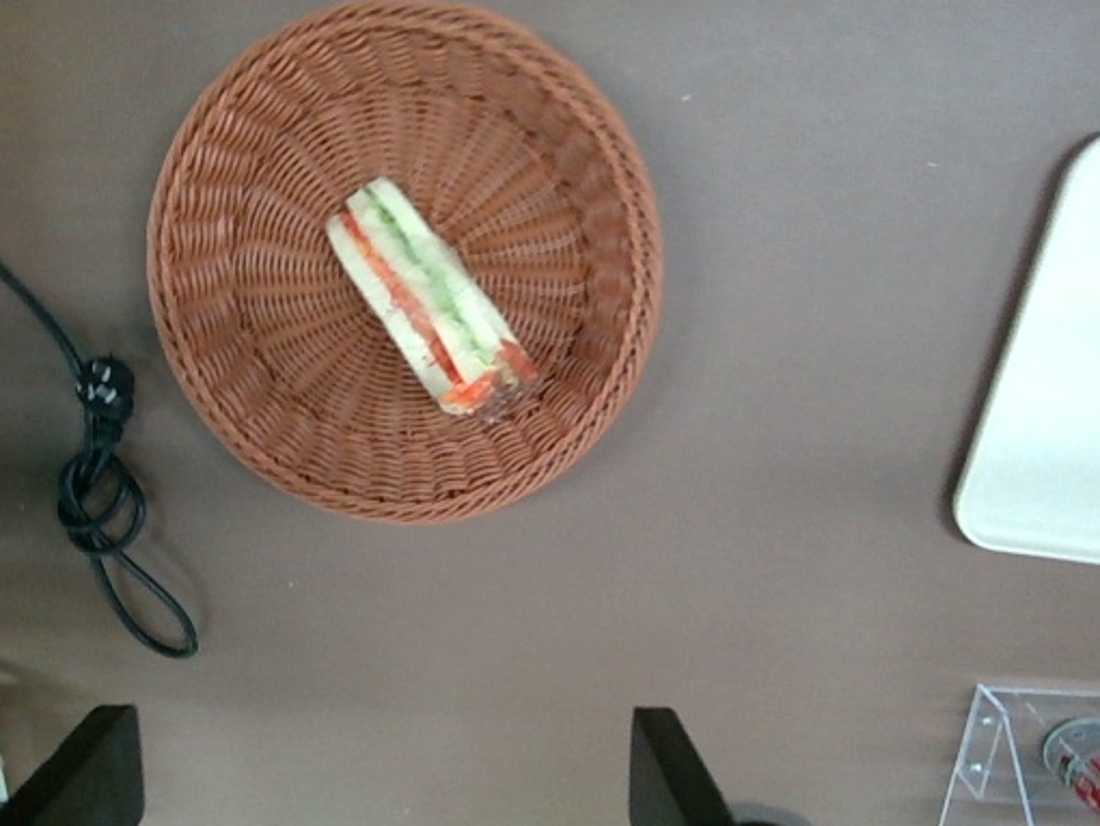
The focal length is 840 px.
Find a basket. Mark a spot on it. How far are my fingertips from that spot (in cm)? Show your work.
Where the fingertips would meet: at (392, 721), depth ≈ 16.3 cm
Basket: at (244, 387), depth ≈ 52.5 cm
Forward = object depth − fingertip depth = 52.5 − 16.3 = 36.2 cm
Right of the fingertips ≈ -11.9 cm
Down from the fingertips ≈ -9.4 cm
Straight-line distance = √(forward² + right² + down²) = √(36.2² + (-11.9)² + (-9.4)²) = 39.2 cm
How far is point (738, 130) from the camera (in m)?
0.49
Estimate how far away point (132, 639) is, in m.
0.62
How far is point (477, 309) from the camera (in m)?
0.42
